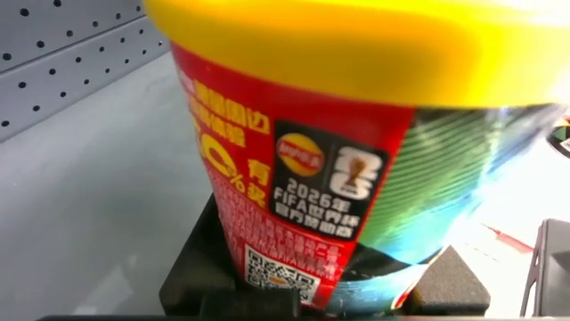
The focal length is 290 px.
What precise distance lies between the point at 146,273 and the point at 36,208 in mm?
98

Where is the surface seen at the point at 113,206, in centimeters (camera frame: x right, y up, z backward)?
(-13.0, -2.9, -22.0)

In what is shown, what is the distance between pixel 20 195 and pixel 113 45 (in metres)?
0.171

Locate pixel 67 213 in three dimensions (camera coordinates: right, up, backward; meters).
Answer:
(-0.159, -0.033, -0.211)

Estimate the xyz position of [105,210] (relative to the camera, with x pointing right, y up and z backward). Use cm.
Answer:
(-13.4, -3.2, -21.7)

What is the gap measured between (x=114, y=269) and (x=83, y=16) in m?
0.230

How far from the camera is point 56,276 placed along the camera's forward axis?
18.5cm

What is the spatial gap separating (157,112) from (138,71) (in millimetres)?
76

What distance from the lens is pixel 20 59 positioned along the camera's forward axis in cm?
22.8

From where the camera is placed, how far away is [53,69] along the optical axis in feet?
0.825

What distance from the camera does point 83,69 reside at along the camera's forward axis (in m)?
0.275

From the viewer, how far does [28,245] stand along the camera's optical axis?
194mm

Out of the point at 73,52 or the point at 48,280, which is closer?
the point at 48,280

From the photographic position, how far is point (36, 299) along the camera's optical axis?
177 millimetres

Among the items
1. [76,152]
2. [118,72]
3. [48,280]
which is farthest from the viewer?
[118,72]

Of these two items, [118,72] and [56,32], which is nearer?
[56,32]

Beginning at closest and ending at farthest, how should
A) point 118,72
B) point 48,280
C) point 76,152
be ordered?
point 48,280 → point 76,152 → point 118,72

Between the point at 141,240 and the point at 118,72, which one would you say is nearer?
the point at 141,240

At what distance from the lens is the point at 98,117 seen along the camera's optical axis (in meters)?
0.272

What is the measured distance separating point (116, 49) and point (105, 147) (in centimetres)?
11.9

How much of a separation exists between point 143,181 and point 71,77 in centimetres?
12.9

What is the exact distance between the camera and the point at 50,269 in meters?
0.187

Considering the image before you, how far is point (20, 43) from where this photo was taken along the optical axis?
0.226 m
